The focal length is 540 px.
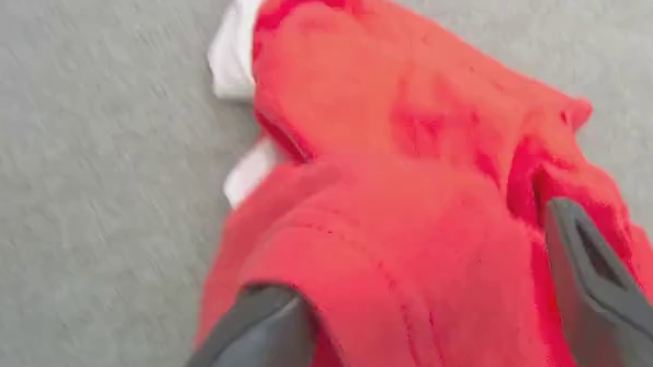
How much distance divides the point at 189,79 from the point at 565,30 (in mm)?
166

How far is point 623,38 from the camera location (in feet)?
0.79

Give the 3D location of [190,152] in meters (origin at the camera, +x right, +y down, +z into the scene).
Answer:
(-0.042, -0.010, 0.180)

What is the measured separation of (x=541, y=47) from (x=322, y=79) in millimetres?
110

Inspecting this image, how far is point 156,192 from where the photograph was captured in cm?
17.3

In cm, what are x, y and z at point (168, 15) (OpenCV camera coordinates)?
(-5.6, -6.1, 20.5)

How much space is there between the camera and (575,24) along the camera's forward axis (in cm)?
24.0

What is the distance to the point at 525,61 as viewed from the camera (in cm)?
22.3

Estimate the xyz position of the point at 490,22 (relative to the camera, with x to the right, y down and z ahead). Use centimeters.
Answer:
(7.2, -7.2, 23.0)

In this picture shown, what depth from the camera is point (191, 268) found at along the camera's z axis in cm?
16.4

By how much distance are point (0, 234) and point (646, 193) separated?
0.731 feet

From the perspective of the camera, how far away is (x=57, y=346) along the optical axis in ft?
0.49

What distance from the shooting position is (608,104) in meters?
0.22

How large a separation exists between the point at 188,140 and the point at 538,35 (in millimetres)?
157

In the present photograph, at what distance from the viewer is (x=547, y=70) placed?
0.730 feet

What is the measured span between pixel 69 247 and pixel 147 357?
0.04m

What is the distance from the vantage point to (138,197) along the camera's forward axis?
0.17 metres
